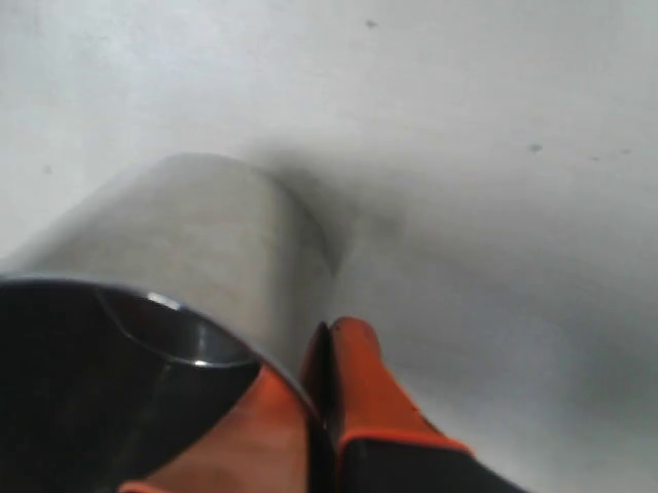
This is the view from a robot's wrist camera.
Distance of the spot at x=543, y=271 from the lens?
approximately 0.136 meters
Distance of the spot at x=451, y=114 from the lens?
approximately 0.132 meters
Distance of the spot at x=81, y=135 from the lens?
approximately 0.179 meters
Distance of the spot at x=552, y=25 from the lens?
approximately 0.116 meters
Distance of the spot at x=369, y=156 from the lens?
approximately 0.143 meters
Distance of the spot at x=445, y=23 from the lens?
approximately 0.124 meters
